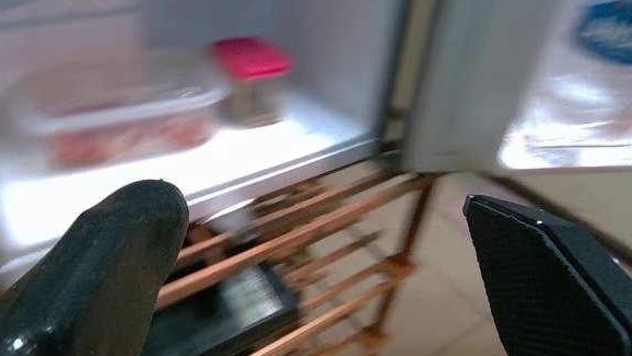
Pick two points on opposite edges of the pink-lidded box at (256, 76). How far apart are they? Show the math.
Real span ≈ 10.2 cm
Edge pixels: (247, 37), (268, 124)
Apparent span = √((268 - 247)² + (124 - 37)²) = 89 px
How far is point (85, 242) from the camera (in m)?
0.066
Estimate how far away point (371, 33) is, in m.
0.438
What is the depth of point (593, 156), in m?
0.393
